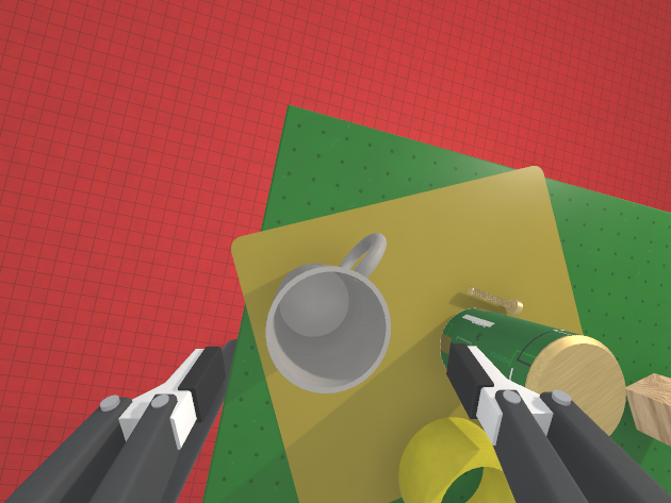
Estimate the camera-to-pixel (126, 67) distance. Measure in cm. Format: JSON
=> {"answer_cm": 110.1}
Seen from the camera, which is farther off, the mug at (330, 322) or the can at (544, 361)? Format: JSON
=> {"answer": "mug"}
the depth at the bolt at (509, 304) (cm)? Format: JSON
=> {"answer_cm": 28.0}
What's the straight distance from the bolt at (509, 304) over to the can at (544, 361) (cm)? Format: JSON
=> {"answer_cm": 11.6}
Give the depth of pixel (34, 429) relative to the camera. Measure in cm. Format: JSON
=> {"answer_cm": 102.2}
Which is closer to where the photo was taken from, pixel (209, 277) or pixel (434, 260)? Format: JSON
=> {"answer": "pixel (434, 260)"}
